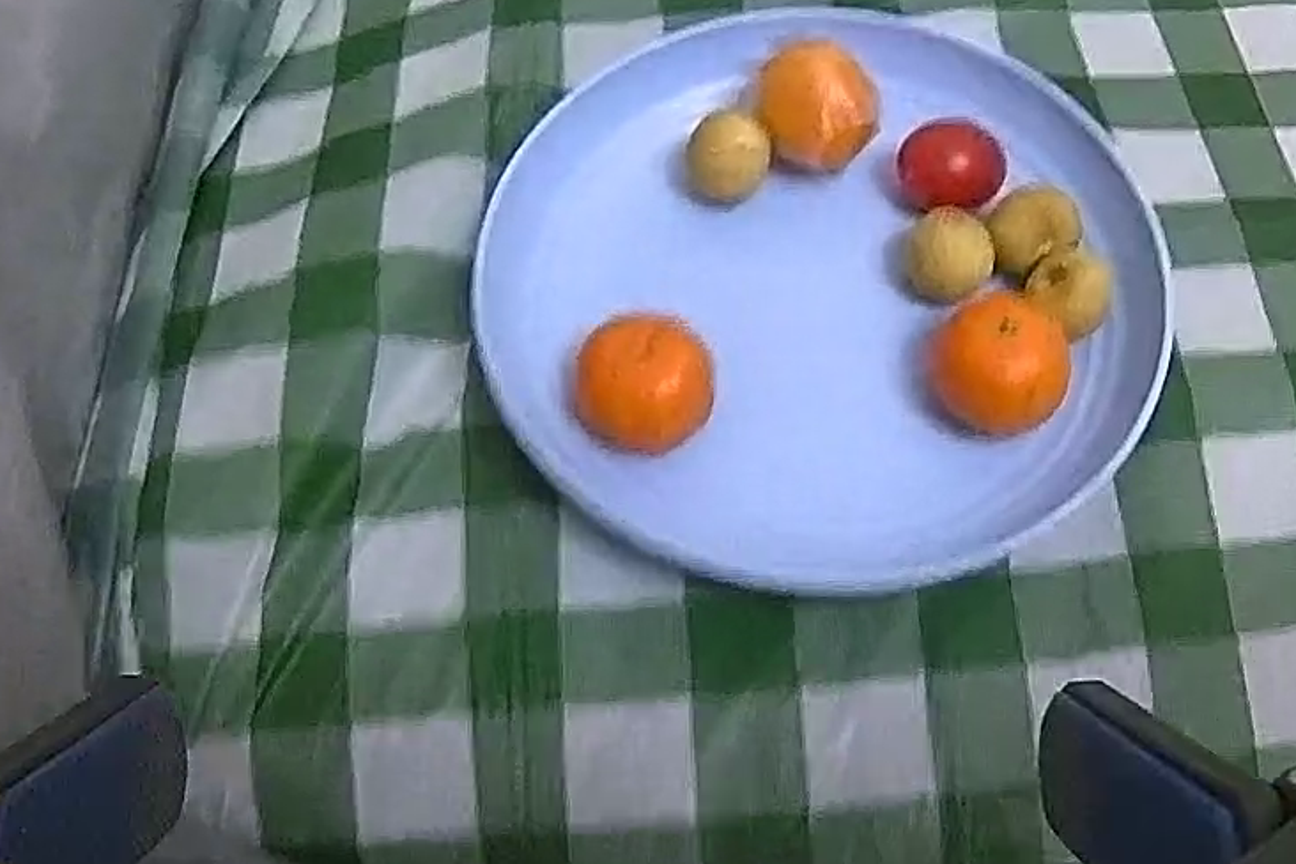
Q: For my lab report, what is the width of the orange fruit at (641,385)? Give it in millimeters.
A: About 37mm
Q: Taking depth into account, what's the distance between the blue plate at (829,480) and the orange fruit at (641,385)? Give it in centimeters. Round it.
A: About 6cm
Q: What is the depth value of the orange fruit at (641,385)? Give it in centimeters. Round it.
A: About 34cm
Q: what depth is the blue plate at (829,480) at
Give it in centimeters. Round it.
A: About 35cm
